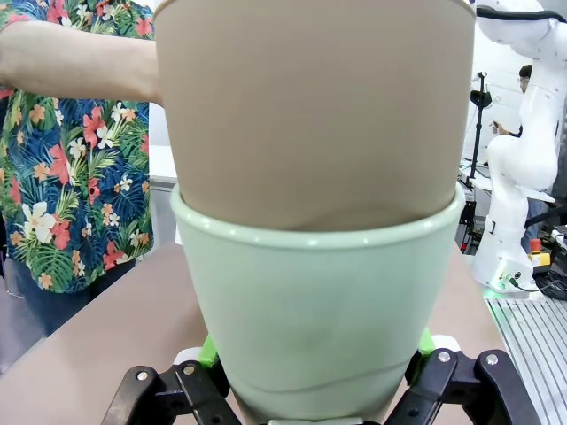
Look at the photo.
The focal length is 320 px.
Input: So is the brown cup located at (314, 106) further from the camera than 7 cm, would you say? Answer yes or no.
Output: no
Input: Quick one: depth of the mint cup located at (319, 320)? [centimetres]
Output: around 6.9 cm
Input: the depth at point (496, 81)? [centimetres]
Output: around 256.7 cm
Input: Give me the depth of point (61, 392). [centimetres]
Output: around 25.2 cm
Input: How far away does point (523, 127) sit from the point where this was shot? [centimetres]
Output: around 61.4 cm
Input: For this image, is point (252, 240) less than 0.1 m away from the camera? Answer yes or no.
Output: yes
